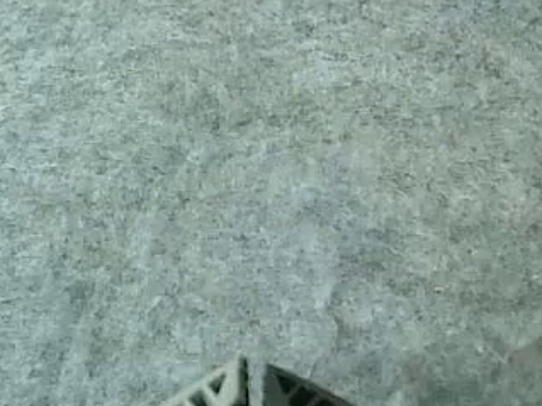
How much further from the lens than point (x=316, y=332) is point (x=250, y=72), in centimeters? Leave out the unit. 4.8
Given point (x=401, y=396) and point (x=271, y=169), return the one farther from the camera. point (x=271, y=169)
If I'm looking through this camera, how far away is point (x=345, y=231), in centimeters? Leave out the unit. 20.3
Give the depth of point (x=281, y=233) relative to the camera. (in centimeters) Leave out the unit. 20.3
